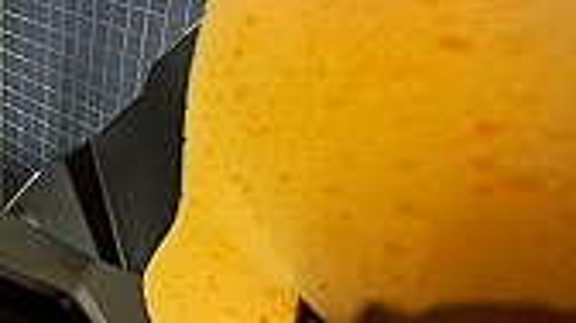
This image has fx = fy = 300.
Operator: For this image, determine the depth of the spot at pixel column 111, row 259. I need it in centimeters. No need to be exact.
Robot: 42 cm
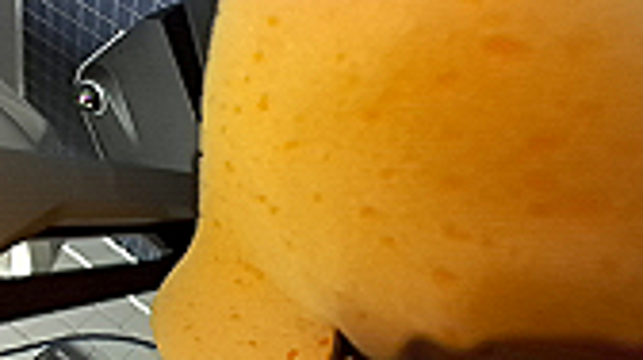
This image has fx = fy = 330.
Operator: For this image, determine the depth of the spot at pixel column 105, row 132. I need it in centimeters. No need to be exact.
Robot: 53 cm
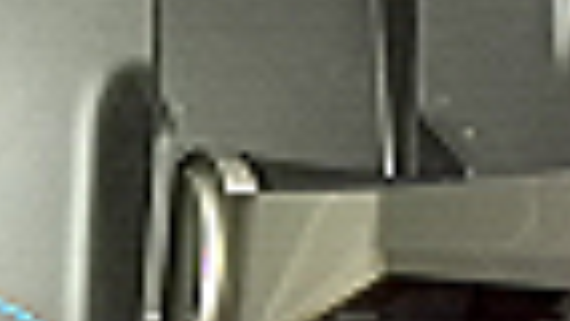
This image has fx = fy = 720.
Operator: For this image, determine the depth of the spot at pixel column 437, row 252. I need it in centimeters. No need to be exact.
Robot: 24 cm
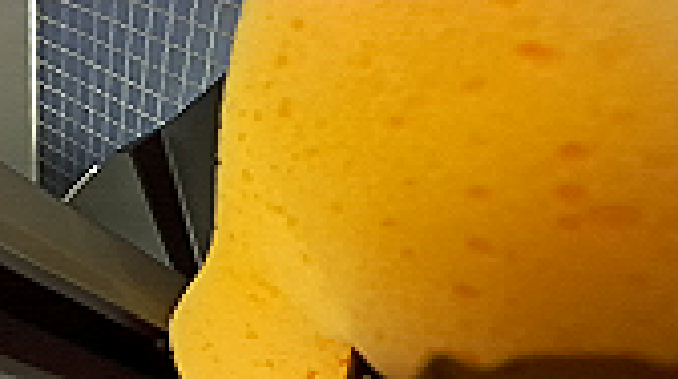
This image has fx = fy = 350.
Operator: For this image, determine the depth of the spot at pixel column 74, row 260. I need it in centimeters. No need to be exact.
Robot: 18 cm
